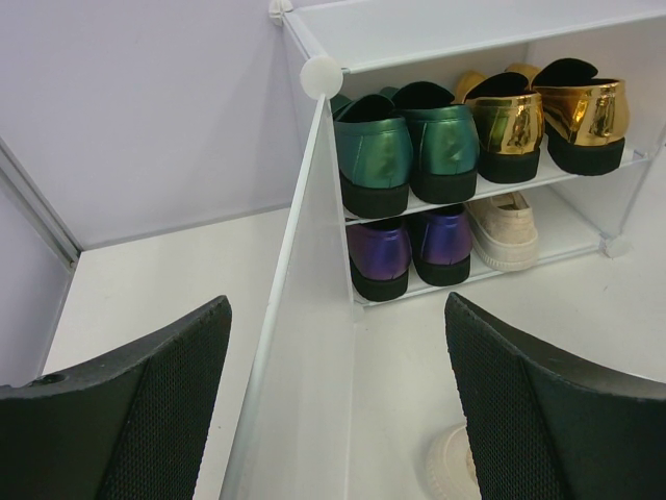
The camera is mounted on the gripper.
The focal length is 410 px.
> What's the camera's distance to the point at x=263, y=425, in centimeters? Reply in plain English.
The camera depth at the point at x=263, y=425 is 14 centimeters.
> Tell me how far into the scene the point at x=555, y=166 sits, measured from the camera. Measure in centimeters. Reply in plain English.
Seen from the camera, the point at x=555, y=166 lies at a depth of 50 centimeters.
> Depth reading at the point at x=455, y=118, in centimeters? Reply in plain English.
The z-distance from the camera to the point at x=455, y=118 is 42 centimeters.
> Which object, the point at x=18, y=440 or the point at x=56, y=50, has more distance to the camera? Reply in plain English.
Looking at the point at x=18, y=440 and the point at x=56, y=50, the one further back is the point at x=56, y=50.
> Between the point at x=291, y=188 and the point at x=555, y=166, how far is it, in centimeters? Reply in plain English.
The Euclidean distance from the point at x=555, y=166 to the point at x=291, y=188 measures 43 centimeters.
> Is the point at x=225, y=256 nearer than 43 centimeters to the camera or not?
No
> Please report the distance between the lens and the point at x=291, y=188. Measure in centimeters. Reply in plain English.
The distance between the lens and the point at x=291, y=188 is 75 centimeters.
